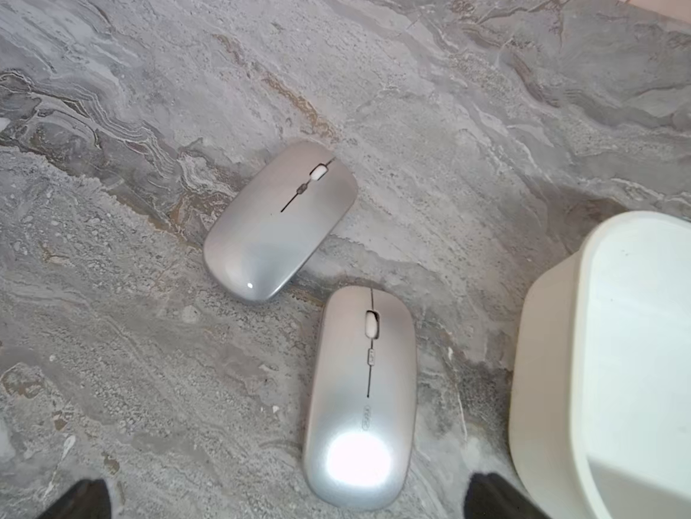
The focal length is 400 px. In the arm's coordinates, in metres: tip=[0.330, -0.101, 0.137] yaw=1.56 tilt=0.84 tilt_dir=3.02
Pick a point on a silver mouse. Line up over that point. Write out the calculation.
Silver mouse: pixel (363, 397)
Spot straight below the gripper: (260, 454)
Gap right in the image ≈ 0.051 m
Gap up in the image ≈ 0.025 m
Image right, in the arm's axes = (cos(yaw), sin(yaw)) = (cos(1.56), sin(1.56)) = (0.011, 1.000)
Image up, in the arm's axes = (-sin(yaw), cos(yaw)) = (-1.000, 0.011)
Move = gap right * image right + gap up * image up = 0.051 * (0.011, 1.000) + 0.025 * (-1.000, 0.011) = (-0.024, 0.051) m
Target = tip + move = (0.330, -0.101) + (-0.024, 0.051) = (0.306, -0.050) m
Length of the move = sqrt((-0.024)^2 + 0.051^2) = 0.056 m
Lined up to begin with (within 0.02 m)? 0.056 >= 0.02, so no
